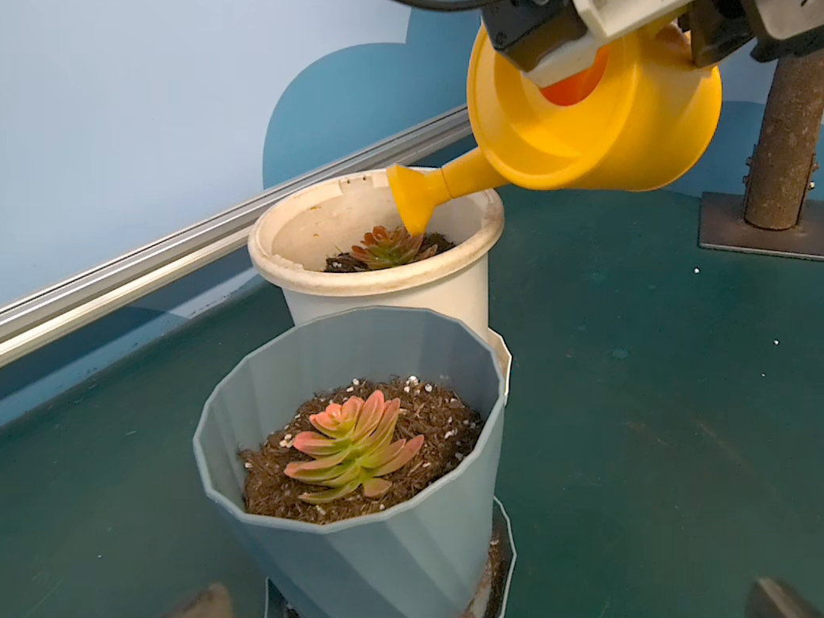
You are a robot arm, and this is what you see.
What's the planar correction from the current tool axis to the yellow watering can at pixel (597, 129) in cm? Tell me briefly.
Approximately 4.7cm right and 4.0cm up.
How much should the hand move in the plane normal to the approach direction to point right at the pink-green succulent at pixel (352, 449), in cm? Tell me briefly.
Move the gripper 6.4cm left and 8.4cm down.
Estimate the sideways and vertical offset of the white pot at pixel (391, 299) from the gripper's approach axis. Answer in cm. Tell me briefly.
It's 5.6cm left and 5.3cm down in the gripper's frame.
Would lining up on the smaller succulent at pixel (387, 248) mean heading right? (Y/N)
N.
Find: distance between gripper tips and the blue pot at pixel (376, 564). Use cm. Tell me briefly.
Close to 11.7cm.
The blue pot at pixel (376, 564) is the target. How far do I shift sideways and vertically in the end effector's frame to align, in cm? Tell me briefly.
Move 4.2cm left and 8.4cm down.
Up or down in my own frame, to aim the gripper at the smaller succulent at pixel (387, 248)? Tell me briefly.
Go down.
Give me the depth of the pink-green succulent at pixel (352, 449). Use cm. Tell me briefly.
Roughly 24.5cm.
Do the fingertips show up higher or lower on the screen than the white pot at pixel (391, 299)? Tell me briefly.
The fingertips are lower in the image.
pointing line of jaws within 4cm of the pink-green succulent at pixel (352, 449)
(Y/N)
N.
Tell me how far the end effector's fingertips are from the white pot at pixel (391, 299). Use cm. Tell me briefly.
Around 21.7cm, I'd say.
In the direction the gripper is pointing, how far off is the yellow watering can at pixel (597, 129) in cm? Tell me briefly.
17.7cm more.
